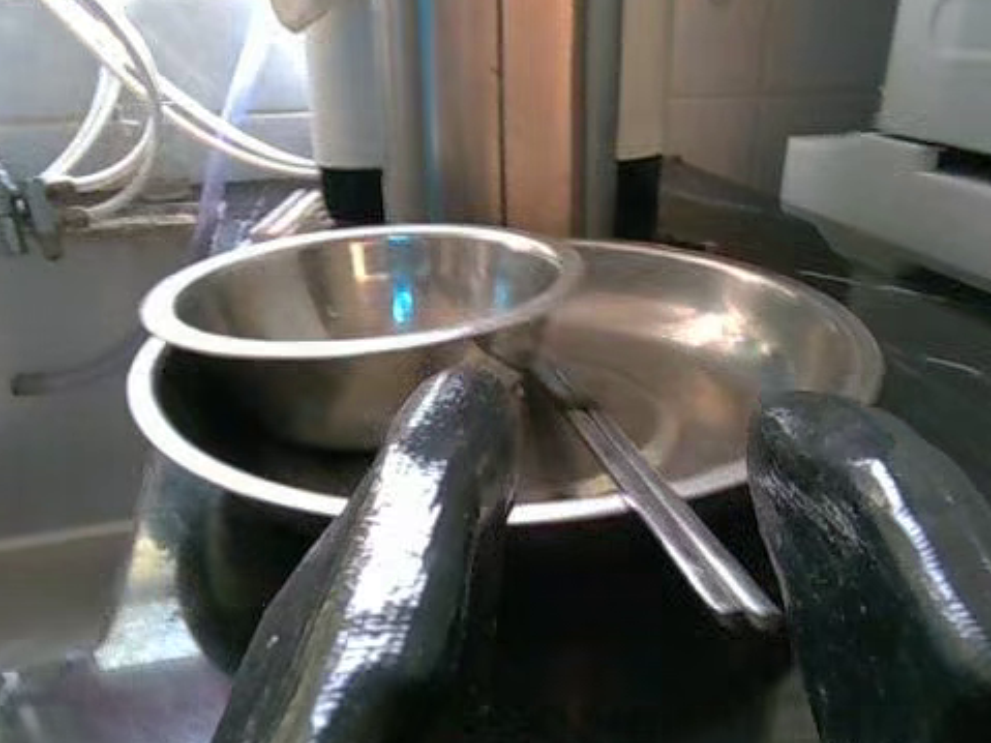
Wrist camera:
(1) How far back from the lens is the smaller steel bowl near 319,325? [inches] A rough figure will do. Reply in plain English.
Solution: The smaller steel bowl near 319,325 is at a depth of 10 inches.
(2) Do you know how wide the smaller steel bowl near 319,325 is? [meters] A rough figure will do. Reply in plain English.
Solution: The estimated width of the smaller steel bowl near 319,325 is 0.09 meters.
